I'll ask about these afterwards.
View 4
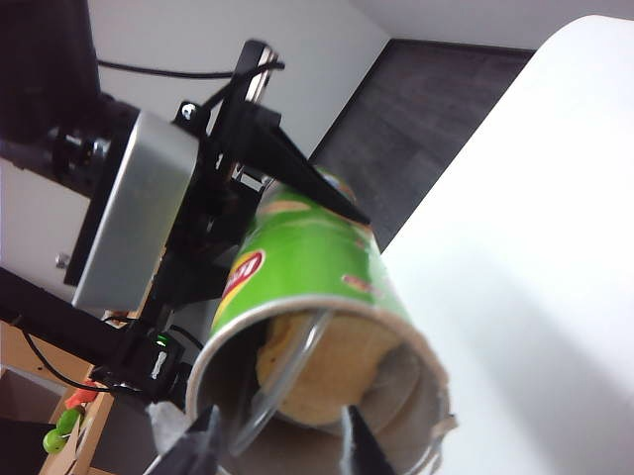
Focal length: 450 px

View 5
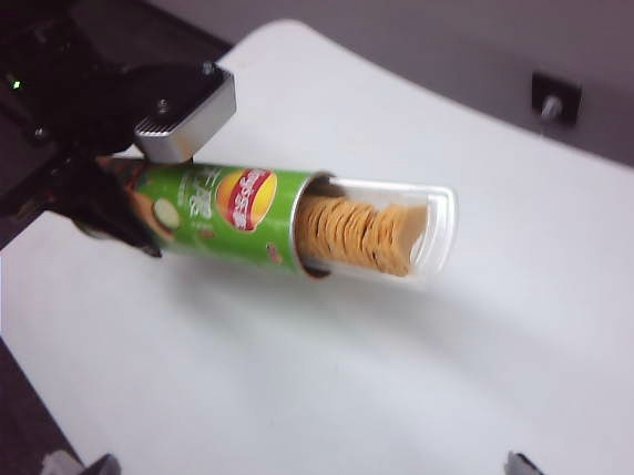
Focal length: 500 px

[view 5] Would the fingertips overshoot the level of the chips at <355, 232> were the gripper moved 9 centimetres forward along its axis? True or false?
False.

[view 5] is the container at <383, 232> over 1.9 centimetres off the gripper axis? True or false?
True.

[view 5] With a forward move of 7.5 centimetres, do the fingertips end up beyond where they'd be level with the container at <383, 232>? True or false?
False.

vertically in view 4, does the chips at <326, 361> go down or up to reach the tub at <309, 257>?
Up.

